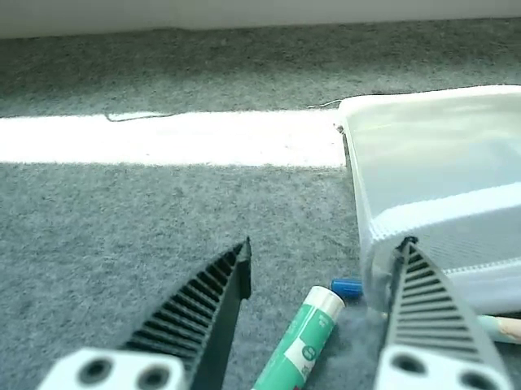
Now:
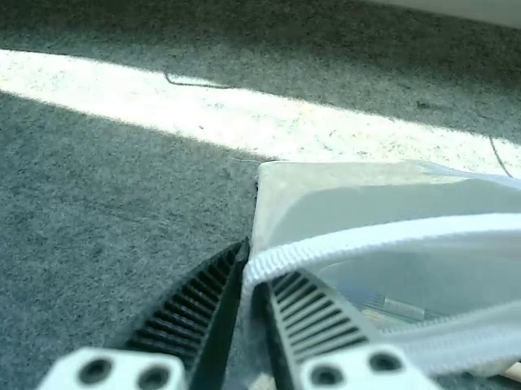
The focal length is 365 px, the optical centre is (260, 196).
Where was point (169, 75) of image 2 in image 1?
[110, 115]
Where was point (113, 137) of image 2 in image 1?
[48, 181]
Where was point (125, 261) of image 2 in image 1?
[61, 310]
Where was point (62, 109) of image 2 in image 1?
out of view
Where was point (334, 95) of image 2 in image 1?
[285, 101]
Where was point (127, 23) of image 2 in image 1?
[64, 81]
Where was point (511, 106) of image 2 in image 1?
[469, 77]
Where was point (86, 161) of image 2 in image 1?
[17, 210]
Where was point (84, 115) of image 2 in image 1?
[16, 167]
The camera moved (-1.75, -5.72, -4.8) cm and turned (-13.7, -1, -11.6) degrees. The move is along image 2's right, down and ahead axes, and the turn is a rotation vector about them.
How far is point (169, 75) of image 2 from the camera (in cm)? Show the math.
Same point in image 1: (110, 115)
Lens distortion: small
Without the rotation = (110, 115) rotated by (13.7, 1, 11.6) degrees = (133, -14)
Parallax in y = -14 - 75 = -89 px
Pixels from centre = -14 - 196 = -210 px
Depth = (focal length * move down - pixels from centre * move ahead) / parallax = (365 * (-5.72) - (-210) * (-4.8)) / (-89) = (-2087.8 - 1008) / (-89) = -3095.8 / (-89) = 34.8 cm
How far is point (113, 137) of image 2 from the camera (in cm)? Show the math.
Same point in image 1: (48, 181)
Lens distortion: small
Without the rotation = (48, 181) rotated by (13.7, 1, 11.6) degrees = (62, 48)
Parallax in y = 48 - 137 = -89 px
Pixels from centre = 48 - 196 = -148 px
Depth = (focal length * move down - pixels from centre * move ahead) / parallax = (365 * (-5.72) - (-148) * (-4.8)) / (-89) = (-2087.8 - 710.4) / (-89) = -2798.2 / (-89) = 31.4 cm
